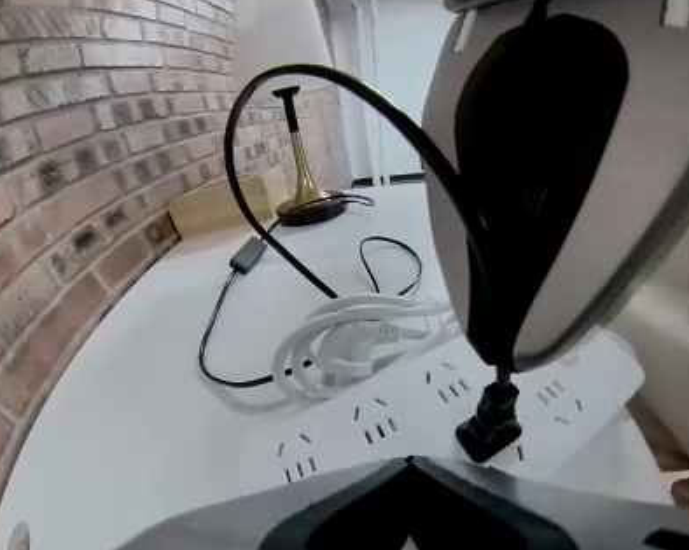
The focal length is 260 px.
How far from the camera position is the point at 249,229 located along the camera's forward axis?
1.655ft

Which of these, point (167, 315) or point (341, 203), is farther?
point (341, 203)

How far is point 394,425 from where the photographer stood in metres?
0.10

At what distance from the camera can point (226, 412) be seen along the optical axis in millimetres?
169

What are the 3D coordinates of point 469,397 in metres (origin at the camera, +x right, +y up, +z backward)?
(0.058, -0.057, -0.106)

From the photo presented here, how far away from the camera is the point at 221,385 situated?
19.4 centimetres

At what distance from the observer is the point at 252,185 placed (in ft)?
1.70

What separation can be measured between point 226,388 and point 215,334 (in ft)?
0.25

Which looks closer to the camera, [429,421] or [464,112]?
[464,112]

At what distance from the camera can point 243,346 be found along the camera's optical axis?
22.7cm

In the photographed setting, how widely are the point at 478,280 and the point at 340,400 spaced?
0.09 metres

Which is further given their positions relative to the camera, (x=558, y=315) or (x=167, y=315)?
(x=167, y=315)

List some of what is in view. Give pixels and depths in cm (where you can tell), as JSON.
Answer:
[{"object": "small black plug", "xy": [490, 425], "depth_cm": 7.4}, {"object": "red brick wall", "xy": [7, 159]}, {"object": "white coiled cable", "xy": [357, 341]}]

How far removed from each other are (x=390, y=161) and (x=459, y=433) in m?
3.68

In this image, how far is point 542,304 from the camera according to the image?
2.13 inches

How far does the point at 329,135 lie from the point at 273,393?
2593 millimetres

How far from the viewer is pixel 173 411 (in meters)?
0.18

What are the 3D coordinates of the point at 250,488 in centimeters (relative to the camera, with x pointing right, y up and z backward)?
(-5.2, -10.1, -10.5)
